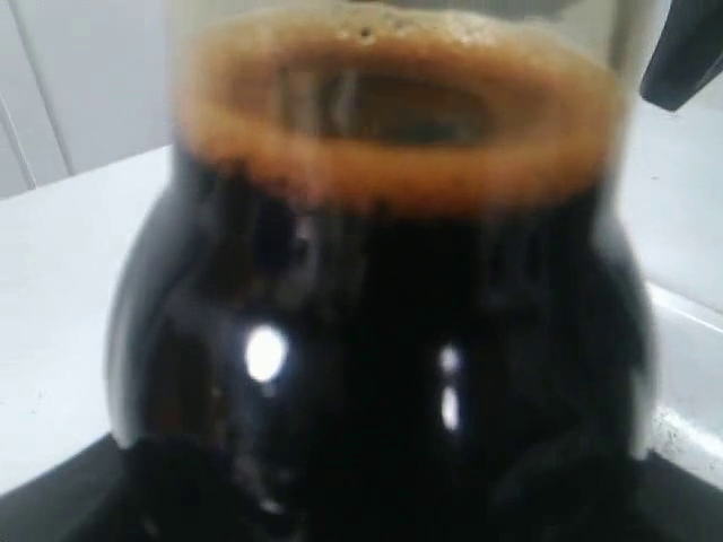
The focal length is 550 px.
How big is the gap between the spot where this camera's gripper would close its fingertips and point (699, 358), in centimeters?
31.0

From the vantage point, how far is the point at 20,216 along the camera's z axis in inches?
21.20

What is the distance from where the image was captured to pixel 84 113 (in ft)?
3.025

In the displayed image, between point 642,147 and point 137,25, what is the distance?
2.527ft

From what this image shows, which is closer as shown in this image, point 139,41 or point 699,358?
point 699,358

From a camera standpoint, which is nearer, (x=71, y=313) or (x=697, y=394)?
(x=697, y=394)

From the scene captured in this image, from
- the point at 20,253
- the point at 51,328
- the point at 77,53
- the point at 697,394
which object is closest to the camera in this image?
the point at 697,394

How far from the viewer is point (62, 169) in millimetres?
942

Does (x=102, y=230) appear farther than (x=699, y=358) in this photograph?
Yes

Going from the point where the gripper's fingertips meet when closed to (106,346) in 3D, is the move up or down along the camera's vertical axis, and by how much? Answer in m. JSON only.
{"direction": "down", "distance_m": 0.036}

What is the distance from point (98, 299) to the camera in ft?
1.408

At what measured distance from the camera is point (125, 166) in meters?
0.628

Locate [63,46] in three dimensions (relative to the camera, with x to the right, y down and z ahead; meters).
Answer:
(-0.453, -0.306, 0.862)

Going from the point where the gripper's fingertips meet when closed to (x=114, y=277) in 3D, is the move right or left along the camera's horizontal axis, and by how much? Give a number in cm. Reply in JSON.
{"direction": "left", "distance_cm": 19.8}

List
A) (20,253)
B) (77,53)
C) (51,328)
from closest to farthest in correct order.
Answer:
(51,328) < (20,253) < (77,53)

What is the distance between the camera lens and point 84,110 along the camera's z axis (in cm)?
91.9

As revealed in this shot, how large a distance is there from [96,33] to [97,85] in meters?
0.081

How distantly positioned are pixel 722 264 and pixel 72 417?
17.98 inches

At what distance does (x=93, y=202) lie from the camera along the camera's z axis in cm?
55.7

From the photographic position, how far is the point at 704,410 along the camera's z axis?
30.9 cm

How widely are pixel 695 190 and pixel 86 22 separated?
857 millimetres

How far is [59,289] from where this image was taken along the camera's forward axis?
0.440m

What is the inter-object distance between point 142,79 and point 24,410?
740 mm

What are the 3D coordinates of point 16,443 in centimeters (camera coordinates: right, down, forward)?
(-19.5, 11.2, 31.8)

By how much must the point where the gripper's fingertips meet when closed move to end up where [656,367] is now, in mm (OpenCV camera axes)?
(178, 42, 220)

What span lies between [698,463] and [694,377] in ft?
0.220

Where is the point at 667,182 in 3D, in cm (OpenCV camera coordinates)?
(28.6, -5.9, 52.2)
